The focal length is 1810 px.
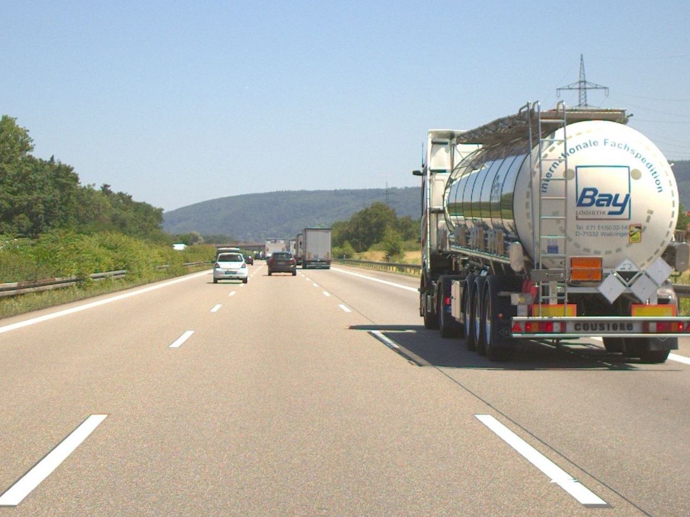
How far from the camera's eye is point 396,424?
16010 millimetres

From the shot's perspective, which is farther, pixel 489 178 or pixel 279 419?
pixel 489 178

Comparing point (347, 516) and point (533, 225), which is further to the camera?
point (533, 225)

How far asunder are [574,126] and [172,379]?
754 cm

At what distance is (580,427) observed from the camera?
15770mm

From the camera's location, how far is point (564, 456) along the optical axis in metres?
13.6

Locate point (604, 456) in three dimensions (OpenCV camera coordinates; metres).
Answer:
(1.94, 1.47, 13.56)

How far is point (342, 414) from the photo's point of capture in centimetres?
1701

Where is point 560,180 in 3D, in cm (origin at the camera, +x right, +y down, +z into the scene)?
(264, -95, 2225)

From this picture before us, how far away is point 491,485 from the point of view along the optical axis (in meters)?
11.9

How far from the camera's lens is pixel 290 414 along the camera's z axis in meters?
17.0

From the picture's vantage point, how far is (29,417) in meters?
16.5

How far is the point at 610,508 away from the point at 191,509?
2.48 metres

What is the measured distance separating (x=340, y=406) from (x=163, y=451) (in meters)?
4.10

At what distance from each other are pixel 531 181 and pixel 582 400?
5678 millimetres

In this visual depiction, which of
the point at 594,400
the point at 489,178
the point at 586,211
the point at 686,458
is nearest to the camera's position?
the point at 686,458

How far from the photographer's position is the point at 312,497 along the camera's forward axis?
1117cm

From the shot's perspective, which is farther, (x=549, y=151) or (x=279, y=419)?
(x=549, y=151)

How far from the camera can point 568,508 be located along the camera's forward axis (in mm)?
10760

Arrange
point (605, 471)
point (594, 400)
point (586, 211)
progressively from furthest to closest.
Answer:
point (586, 211)
point (594, 400)
point (605, 471)

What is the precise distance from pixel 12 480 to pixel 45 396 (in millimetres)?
6925

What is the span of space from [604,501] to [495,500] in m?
0.66

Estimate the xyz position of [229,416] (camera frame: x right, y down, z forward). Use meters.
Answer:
(-1.07, 1.46, 16.74)
